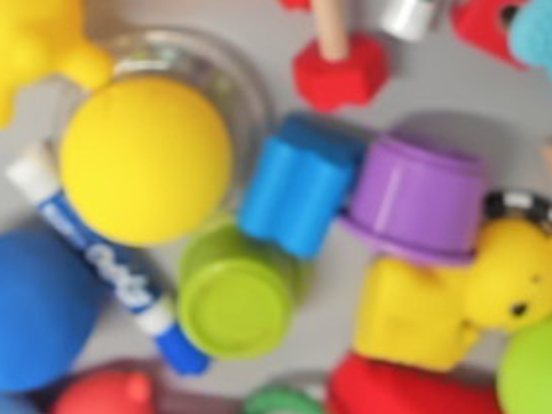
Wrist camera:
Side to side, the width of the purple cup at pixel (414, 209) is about 0.049 meters.
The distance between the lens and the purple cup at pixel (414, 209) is 0.370 meters.
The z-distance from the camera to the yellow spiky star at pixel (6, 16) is 0.340 meters.
